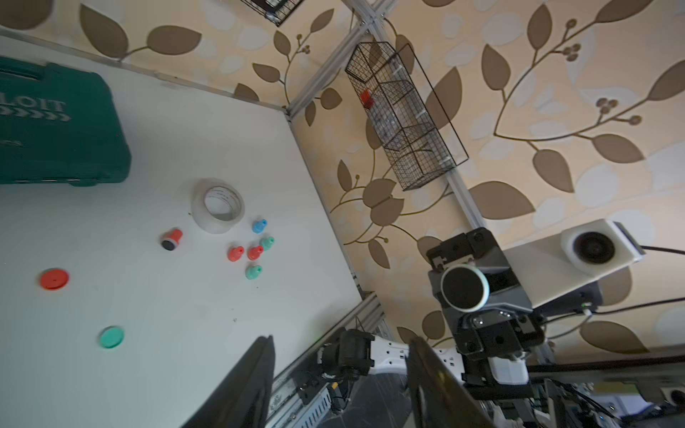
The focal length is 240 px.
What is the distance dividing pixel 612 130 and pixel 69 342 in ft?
3.24

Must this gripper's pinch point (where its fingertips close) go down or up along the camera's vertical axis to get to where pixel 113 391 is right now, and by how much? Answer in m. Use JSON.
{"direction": "down", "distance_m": 0.183}

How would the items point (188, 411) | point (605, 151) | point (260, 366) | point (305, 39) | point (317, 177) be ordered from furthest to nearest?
point (317, 177) > point (305, 39) > point (605, 151) > point (188, 411) > point (260, 366)

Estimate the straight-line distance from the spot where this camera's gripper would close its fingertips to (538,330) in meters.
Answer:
0.20

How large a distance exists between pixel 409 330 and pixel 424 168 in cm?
50.8

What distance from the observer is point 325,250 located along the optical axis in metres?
0.76

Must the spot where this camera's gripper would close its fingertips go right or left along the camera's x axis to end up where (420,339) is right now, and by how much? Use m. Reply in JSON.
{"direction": "right", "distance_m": 0.030}

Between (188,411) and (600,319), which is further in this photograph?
(600,319)

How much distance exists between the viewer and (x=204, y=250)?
49.5cm

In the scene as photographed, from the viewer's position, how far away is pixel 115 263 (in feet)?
1.27

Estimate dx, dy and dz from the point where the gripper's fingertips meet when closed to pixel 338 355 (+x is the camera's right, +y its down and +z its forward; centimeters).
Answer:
(-0.6, 24.0, 42.5)

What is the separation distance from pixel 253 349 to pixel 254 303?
1.610ft

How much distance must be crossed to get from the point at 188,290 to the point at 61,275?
165 millimetres

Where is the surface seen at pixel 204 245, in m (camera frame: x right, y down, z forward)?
(-0.286, 0.063, 0.499)

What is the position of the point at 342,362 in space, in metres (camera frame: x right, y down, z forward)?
(0.002, 0.294, 0.500)

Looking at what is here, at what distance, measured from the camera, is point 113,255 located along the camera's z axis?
1.278 feet

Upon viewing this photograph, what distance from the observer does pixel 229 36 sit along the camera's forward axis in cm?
59.7

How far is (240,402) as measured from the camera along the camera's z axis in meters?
0.07

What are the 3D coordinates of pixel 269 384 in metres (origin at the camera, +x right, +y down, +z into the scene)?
(-0.027, 0.061, 0.091)

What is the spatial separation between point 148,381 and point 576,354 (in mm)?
883

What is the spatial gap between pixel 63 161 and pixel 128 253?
6.09 inches

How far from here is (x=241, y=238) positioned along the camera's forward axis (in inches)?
22.23

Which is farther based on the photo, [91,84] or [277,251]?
[277,251]

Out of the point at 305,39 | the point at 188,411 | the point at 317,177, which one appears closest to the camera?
the point at 188,411

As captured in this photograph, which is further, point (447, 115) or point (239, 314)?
point (447, 115)

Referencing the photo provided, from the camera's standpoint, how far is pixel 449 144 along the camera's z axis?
25.43 inches

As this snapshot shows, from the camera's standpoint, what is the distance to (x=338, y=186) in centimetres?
89.8
